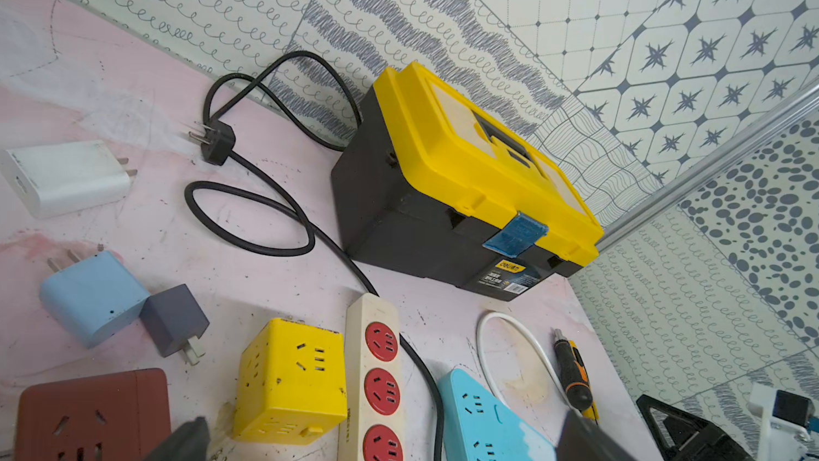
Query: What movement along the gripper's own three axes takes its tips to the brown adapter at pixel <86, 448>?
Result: 5 inches left, 3 inches down and 2 inches forward in the gripper frame.
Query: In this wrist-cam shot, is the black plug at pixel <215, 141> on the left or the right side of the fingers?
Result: Hmm, left.
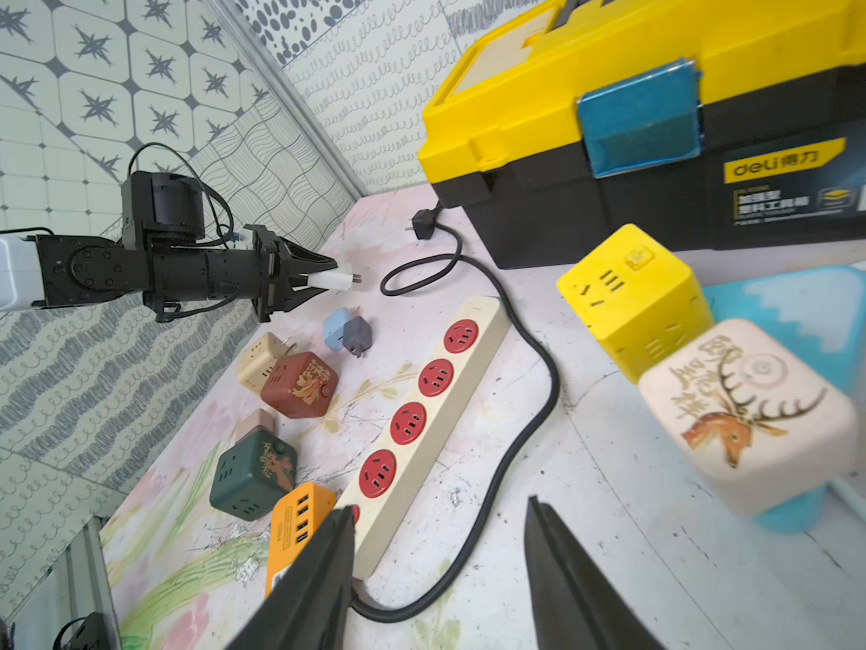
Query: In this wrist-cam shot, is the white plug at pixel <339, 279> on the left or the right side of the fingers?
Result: Hmm, left.
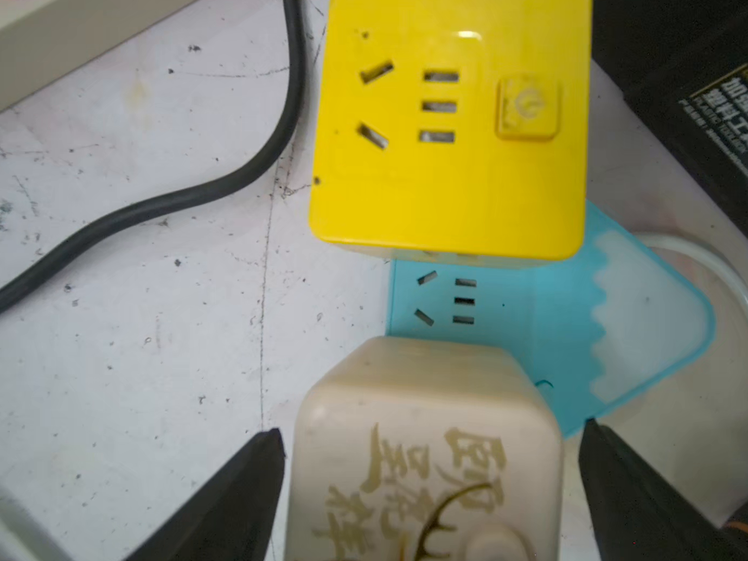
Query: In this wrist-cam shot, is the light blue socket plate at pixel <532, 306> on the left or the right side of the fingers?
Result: Hmm, right.
